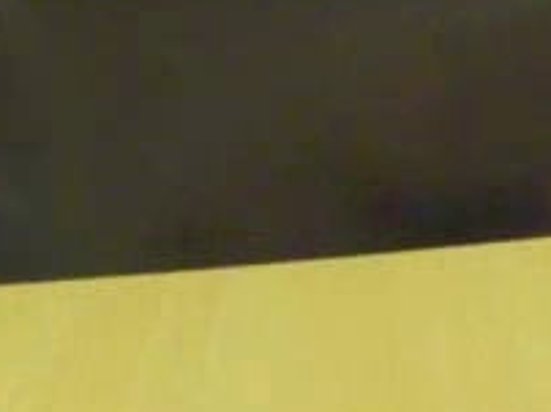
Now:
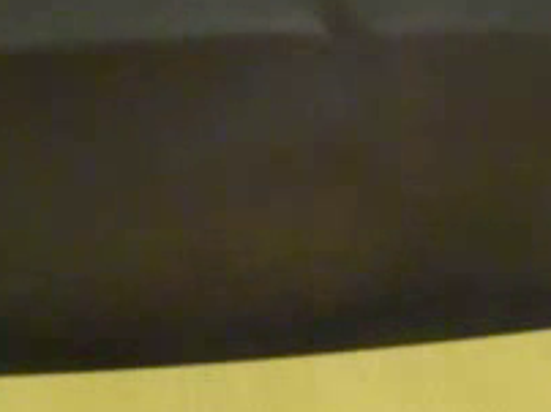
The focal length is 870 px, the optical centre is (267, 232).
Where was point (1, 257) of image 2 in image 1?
[245, 146]
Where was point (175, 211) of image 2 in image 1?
[427, 88]
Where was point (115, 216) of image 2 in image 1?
[364, 96]
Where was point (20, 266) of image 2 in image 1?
[266, 154]
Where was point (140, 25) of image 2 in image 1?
out of view
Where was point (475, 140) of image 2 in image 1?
out of view
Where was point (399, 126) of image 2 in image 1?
out of view
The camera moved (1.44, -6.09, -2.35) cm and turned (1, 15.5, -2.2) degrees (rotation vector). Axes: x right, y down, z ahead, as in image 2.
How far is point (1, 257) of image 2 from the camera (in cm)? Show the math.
Match in image 1: (245, 146)
Lens distortion: too large to triangulate
Estimated depth ≈ 45.6 cm
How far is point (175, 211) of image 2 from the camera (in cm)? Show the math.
Match in image 1: (427, 88)
Lens distortion: too large to triangulate
Estimated depth ≈ 45.9 cm
